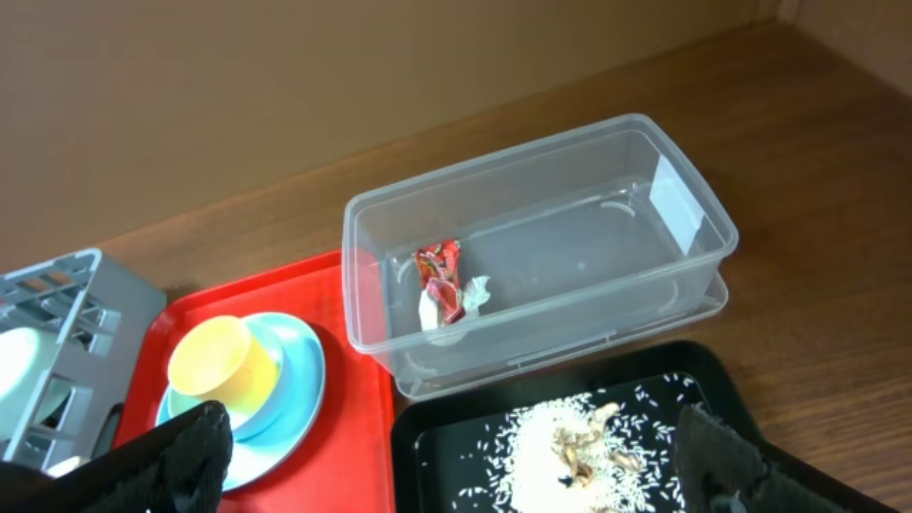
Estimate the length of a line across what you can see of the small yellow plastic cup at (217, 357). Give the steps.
Physical size ≈ 9.2 cm
Opposite edges: (179, 345), (276, 378)
Size in pixels = √((276 - 179)² + (378 - 345)²) = 102 px
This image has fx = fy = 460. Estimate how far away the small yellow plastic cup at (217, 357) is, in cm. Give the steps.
Depth = focal length · physical size / size in pixels = 460 · 9.2 / 102 = 41.5 cm
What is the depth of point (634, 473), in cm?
35.0
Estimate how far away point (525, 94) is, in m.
0.677
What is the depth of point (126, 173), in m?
0.646
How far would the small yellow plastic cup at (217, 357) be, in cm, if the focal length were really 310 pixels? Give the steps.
Depth = focal length · physical size / size in pixels = 310 · 9.2 / 102 = 28.0 cm
